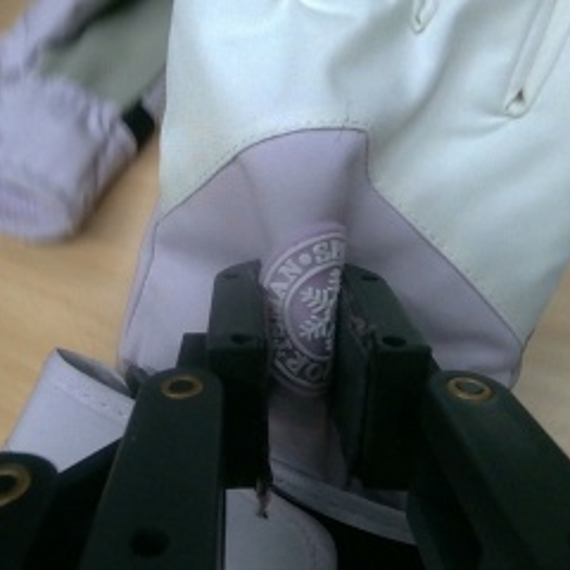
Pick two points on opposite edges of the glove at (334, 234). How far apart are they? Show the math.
True span: about 8.6 cm
Opposite edges: (158, 207), (561, 271)
Span in the image = sqrt((561 - 158)^2 + (271 - 207)^2) = 408 px
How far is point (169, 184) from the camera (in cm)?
10.9
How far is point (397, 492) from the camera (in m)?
0.087
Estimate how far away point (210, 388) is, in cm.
7.1
